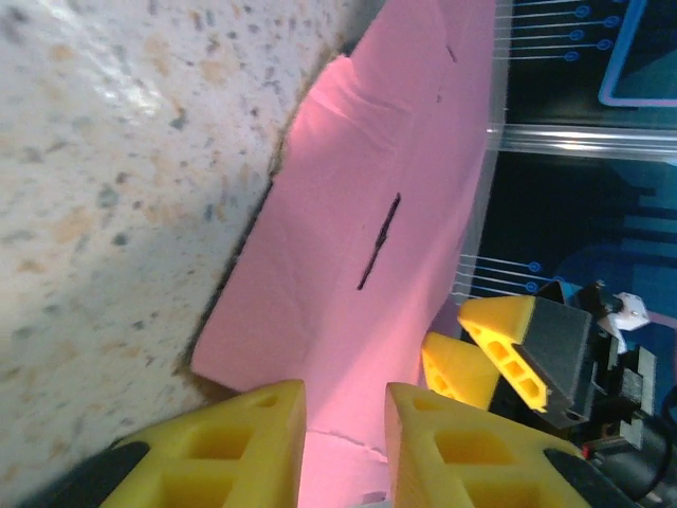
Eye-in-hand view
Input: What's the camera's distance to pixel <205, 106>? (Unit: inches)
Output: 2.8 inches.
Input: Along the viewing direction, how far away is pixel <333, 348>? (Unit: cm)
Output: 13.9 centimetres.
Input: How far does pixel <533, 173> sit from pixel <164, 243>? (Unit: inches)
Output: 32.0 inches.
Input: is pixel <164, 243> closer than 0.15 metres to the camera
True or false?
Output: True.
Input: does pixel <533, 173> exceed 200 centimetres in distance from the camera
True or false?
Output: False.
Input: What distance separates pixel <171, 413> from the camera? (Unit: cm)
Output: 7.5 centimetres.
